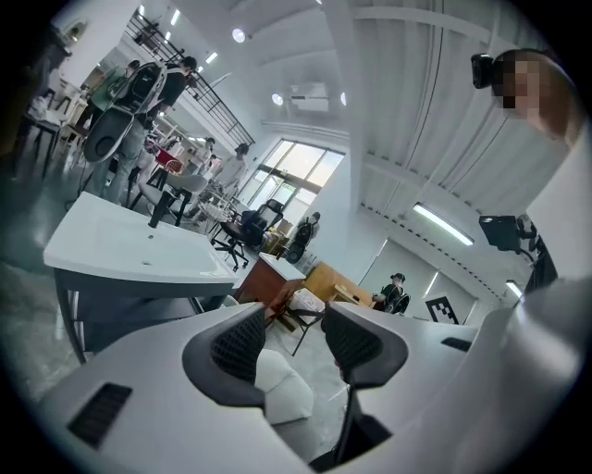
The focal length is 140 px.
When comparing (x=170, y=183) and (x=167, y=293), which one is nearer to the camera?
(x=167, y=293)

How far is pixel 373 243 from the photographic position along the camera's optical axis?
3.988m

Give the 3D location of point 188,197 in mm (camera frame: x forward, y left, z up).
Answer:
(1048, 934, 325)

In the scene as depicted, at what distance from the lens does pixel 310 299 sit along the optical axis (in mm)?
1647

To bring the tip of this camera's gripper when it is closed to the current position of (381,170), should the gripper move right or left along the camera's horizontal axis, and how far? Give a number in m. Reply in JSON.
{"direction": "right", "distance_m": 1.610}

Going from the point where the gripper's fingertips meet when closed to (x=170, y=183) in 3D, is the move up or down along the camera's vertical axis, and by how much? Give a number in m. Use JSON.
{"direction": "up", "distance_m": 0.573}

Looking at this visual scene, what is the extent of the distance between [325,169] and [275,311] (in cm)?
500.2

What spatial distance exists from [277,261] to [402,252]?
4.180 m

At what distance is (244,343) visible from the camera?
6.7 centimetres

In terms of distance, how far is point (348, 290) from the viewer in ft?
11.957

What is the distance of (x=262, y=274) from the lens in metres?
1.482

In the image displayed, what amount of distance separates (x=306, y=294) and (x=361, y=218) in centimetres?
343.8

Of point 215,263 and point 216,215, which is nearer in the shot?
point 215,263

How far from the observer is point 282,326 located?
1.855 meters

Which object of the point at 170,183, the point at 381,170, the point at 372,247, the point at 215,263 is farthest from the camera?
the point at 372,247

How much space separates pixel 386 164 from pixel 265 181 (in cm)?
484.9

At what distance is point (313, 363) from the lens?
4.633 ft

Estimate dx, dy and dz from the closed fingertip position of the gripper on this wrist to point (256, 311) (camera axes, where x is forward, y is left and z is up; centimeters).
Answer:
(-2.9, 3.2, 0.5)

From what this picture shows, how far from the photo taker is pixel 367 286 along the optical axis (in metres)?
3.758

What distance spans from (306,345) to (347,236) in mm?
3250

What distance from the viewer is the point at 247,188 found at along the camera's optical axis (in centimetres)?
604.5

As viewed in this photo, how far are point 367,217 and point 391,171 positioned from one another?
222.8 cm

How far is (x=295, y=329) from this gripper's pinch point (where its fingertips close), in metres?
2.258

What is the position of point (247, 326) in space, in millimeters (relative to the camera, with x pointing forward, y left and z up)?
(70, 27, -53)

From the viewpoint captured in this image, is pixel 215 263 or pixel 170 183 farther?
pixel 170 183

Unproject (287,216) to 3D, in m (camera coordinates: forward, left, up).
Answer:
(5.330, 0.274, 0.702)

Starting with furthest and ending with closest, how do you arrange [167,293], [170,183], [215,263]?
1. [170,183]
2. [215,263]
3. [167,293]
